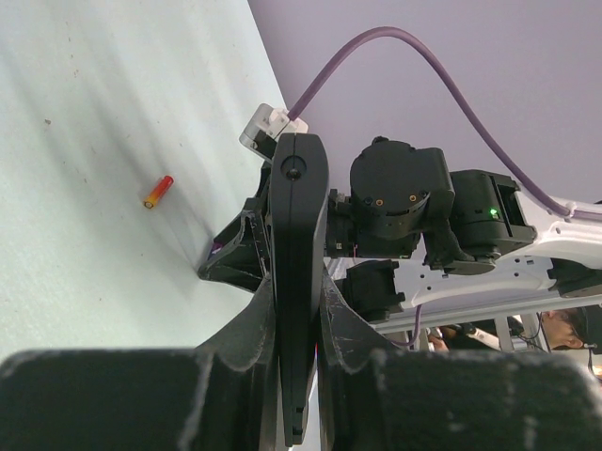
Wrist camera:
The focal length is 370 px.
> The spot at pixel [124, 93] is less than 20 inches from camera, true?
Yep
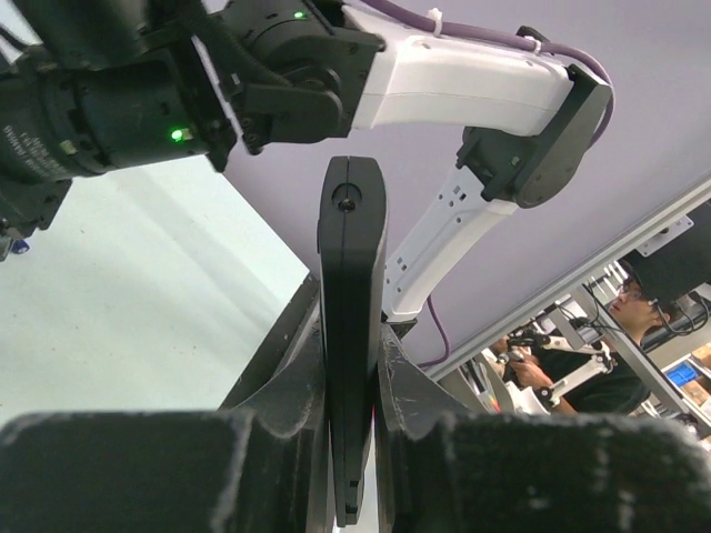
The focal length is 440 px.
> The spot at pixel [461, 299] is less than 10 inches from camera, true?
Nope
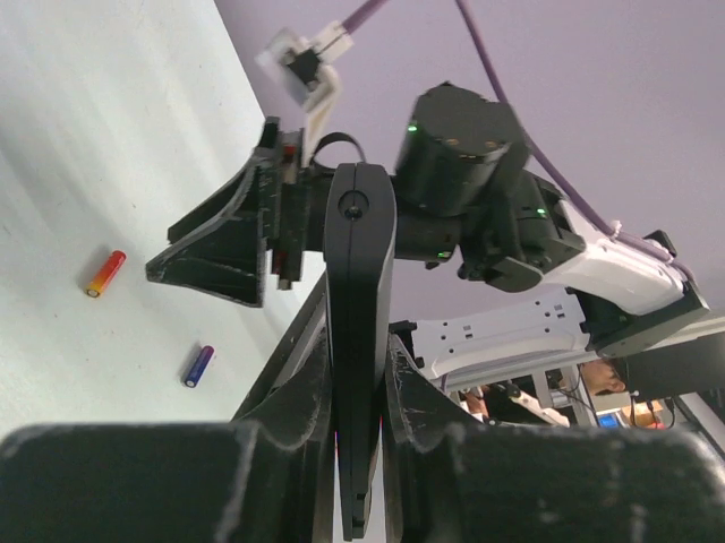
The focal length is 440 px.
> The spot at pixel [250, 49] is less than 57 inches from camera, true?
Yep
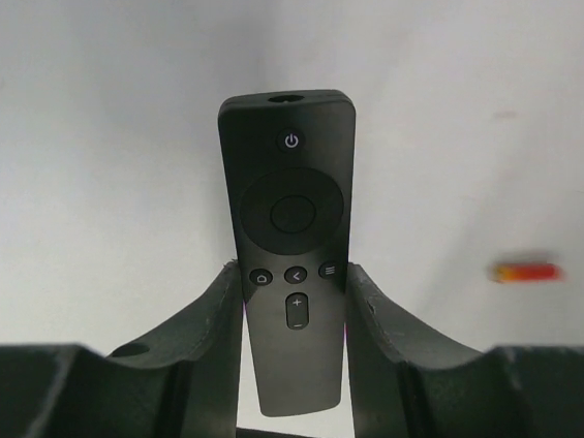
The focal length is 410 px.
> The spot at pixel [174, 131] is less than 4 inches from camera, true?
Nope
